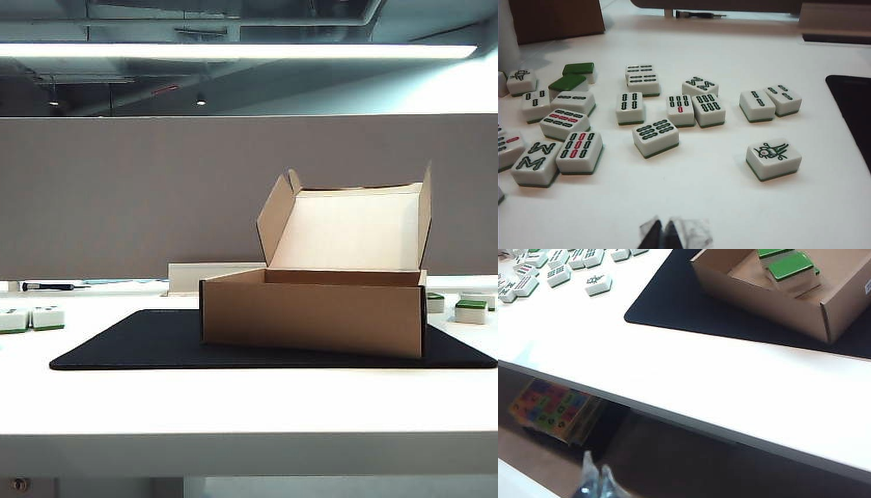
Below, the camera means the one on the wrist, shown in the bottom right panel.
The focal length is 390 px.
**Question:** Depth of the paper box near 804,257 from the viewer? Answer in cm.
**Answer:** The paper box near 804,257 is at a depth of 47.0 centimeters.

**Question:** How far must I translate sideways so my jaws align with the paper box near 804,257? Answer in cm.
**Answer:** Seen from the wrist camera, the paper box near 804,257 is offset from the fingertips by 20.1 centimeters to the right.

